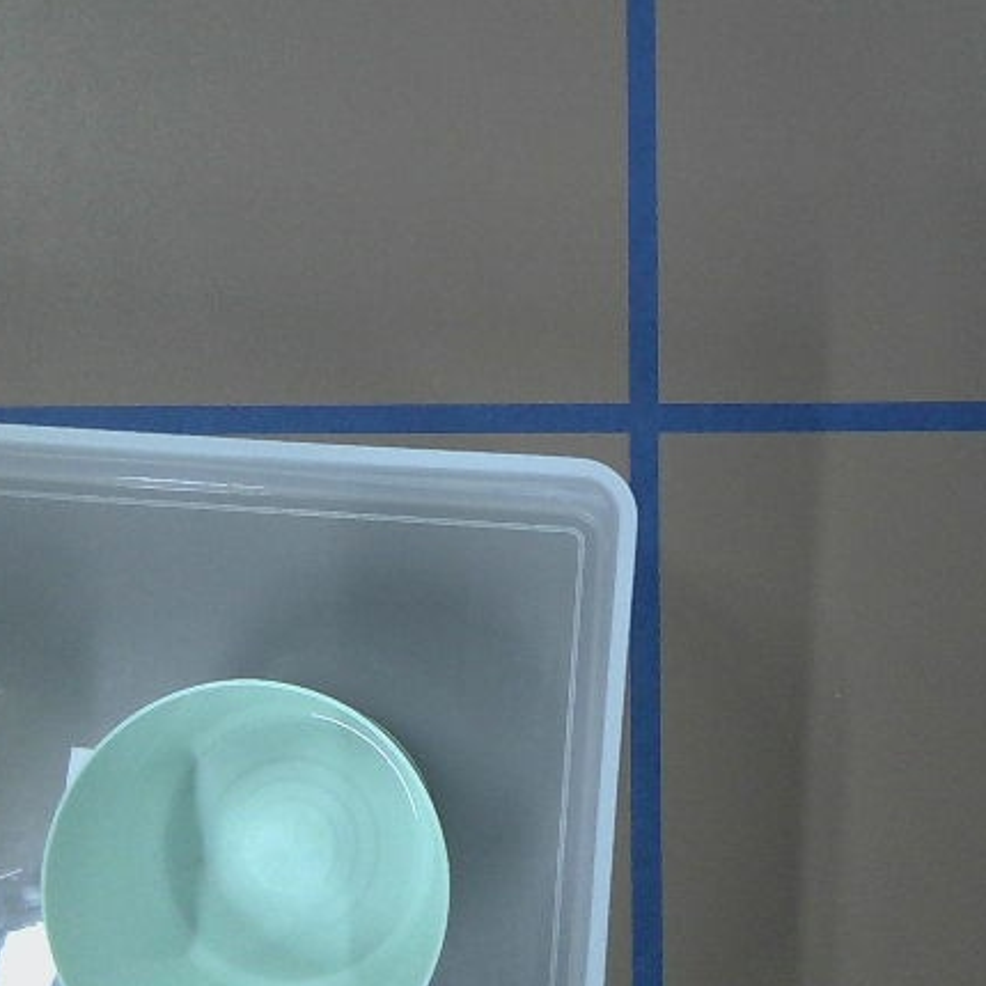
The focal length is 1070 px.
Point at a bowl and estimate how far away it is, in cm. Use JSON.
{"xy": [244, 849], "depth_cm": 35.4}
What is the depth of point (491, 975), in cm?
35.0
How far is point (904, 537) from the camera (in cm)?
35.6
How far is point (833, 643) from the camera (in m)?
0.354
